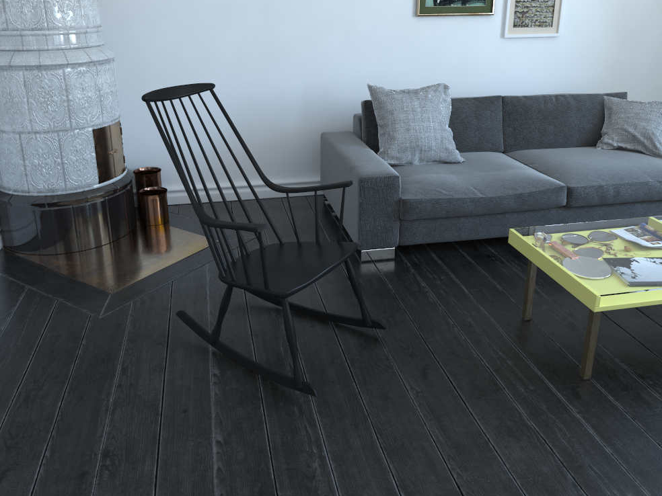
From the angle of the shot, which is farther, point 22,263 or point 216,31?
point 216,31

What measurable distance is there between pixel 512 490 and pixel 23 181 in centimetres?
272

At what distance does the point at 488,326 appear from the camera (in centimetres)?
261

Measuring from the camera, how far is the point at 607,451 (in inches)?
76.9

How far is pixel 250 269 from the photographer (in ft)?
7.65

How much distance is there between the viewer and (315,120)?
397cm

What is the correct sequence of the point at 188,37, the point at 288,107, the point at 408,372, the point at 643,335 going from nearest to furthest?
the point at 408,372
the point at 643,335
the point at 188,37
the point at 288,107

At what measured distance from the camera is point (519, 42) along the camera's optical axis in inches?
160

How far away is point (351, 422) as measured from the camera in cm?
207

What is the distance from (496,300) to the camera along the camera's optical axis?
9.23ft

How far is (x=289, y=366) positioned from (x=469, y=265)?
49.4 inches

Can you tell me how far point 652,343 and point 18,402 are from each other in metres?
2.45

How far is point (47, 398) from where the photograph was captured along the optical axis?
7.13 feet

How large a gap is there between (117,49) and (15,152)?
93cm

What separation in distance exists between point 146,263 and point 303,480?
1.71 m

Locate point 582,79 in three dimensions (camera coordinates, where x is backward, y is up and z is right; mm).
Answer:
(-4268, 1240, 1855)

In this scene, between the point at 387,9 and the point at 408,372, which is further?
the point at 387,9

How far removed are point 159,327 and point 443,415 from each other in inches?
49.0

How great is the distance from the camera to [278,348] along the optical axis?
2454 millimetres

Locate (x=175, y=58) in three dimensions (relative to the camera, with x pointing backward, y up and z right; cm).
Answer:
(-362, 119, -98)

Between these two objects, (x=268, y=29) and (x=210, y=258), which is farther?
(x=268, y=29)

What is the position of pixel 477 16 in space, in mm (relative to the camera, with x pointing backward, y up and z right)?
(-3913, 1583, 1009)

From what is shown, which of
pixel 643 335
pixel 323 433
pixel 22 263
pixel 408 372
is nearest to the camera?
pixel 323 433
